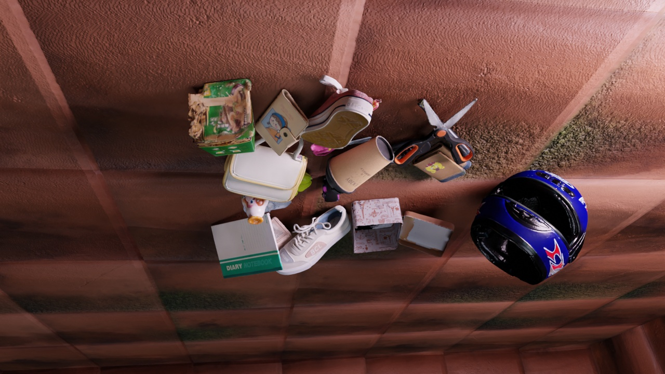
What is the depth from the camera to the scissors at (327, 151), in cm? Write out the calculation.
Edge pixels: (310, 147), (371, 138)
Real span across the view: about 13.3 cm
Span in the image = sqrt((371 - 310)^2 + (147 - 138)^2) = 62 px
Focal length: about 480 px
Distance from the camera = focal length * real span / span in the image = 480 * 13.3 / 62 = 103.0 cm
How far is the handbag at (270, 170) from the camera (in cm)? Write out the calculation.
Edge pixels: (224, 169), (306, 169)
Real span across the view: about 17.3 cm
Span in the image = 306 - 224 = 82 px
Distance from the camera = focal length * real span / span in the image = 480 * 17.3 / 82 = 101.3 cm
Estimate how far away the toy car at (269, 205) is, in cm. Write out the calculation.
Edge pixels: (242, 201), (291, 203)
Real span across the view: about 12.2 cm
Span in the image = sqrt((291 - 242)^2 + (203 - 201)^2) = 49 px
Distance from the camera = focal length * real span / span in the image = 480 * 12.2 / 49 = 119.5 cm
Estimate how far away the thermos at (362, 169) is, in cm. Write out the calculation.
Edge pixels: (326, 182), (392, 151)
Real span across the view: about 15.7 cm
Span in the image = sqrt((392 - 326)^2 + (182 - 151)^2) = 73 px
Distance from the camera = focal length * real span / span in the image = 480 * 15.7 / 73 = 103.2 cm
